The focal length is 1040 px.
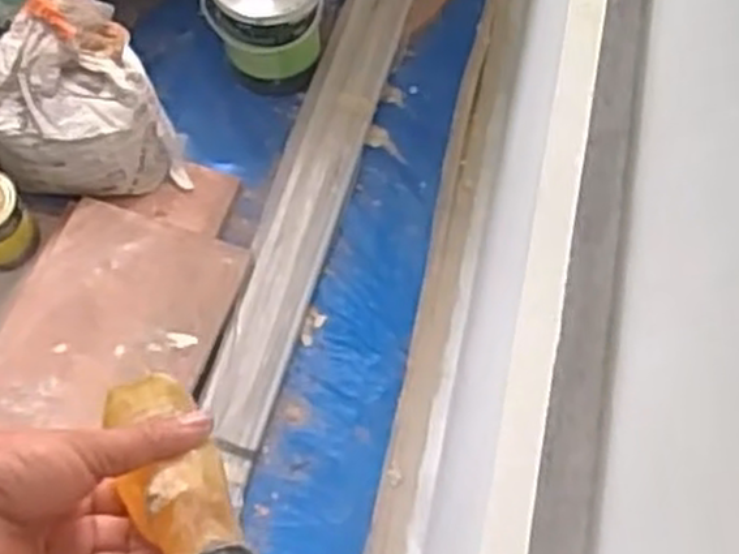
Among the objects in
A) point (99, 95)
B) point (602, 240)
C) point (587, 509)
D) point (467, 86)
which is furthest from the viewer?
point (467, 86)

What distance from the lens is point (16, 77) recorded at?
1.47 m

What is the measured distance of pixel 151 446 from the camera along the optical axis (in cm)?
48.3

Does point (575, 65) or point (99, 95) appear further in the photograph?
point (99, 95)

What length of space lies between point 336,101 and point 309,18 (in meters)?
0.14

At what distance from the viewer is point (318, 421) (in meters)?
1.52

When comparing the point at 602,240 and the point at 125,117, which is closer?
the point at 602,240

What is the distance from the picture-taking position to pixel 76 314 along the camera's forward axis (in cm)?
160.5

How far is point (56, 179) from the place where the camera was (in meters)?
1.51

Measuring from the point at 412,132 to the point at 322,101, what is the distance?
0.514ft

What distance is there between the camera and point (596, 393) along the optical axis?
17.84 inches

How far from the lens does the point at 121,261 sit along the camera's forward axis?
1608 millimetres

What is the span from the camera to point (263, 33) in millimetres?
1558

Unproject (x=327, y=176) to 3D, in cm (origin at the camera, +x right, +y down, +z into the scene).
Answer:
(-6.6, -16.2, 165.4)

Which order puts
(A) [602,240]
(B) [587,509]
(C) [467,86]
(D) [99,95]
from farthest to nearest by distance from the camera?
(C) [467,86] > (D) [99,95] > (A) [602,240] > (B) [587,509]

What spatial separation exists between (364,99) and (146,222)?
397 millimetres

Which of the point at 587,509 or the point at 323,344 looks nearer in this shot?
the point at 587,509

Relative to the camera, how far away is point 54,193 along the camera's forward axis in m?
1.52

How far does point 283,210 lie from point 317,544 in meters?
0.52

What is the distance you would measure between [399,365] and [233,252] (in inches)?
13.01

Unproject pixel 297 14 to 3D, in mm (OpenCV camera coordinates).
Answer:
(-108, -397, 1543)

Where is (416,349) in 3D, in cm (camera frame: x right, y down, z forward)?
(7.2, 10.9, 158.0)

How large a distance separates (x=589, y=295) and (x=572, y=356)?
0.03m
